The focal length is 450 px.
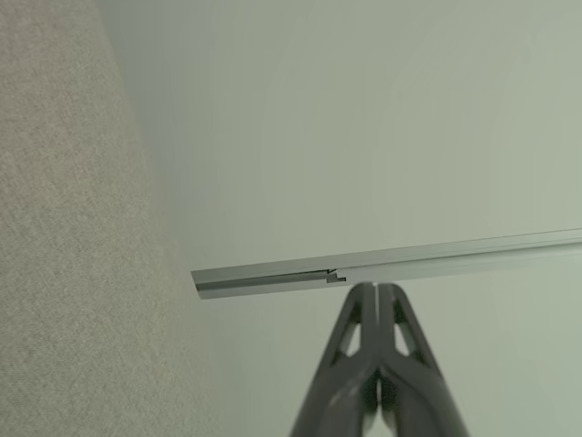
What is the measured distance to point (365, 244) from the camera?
73.7 centimetres

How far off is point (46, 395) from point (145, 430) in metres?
0.104

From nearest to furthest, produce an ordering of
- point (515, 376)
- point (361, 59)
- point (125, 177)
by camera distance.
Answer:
point (125, 177), point (361, 59), point (515, 376)

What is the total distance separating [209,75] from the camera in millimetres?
631

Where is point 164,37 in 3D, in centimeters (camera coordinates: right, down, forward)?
(-15.7, -22.9, 61.6)

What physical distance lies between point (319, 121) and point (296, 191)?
11.7 centimetres

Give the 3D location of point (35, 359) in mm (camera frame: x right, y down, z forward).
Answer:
(-120, 67, 236)

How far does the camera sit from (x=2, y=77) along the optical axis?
246mm

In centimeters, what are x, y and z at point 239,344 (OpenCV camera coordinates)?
(-9.2, 22.9, 84.4)

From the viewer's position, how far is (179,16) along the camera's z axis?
0.600 metres

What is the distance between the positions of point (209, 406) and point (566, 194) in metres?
0.573

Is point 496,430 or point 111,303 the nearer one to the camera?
point 111,303

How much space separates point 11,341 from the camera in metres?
0.224

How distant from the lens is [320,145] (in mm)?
660

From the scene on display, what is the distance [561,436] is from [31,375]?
3.232 feet

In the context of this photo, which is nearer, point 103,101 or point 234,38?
point 103,101

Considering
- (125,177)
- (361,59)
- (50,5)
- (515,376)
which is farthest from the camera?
(515,376)

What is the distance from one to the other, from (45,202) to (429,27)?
48.9cm

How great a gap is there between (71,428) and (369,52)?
51.7 cm

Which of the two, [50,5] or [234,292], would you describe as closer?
[50,5]

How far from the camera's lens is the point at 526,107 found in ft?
1.937

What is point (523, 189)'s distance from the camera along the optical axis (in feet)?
2.117

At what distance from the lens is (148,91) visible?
0.651 meters
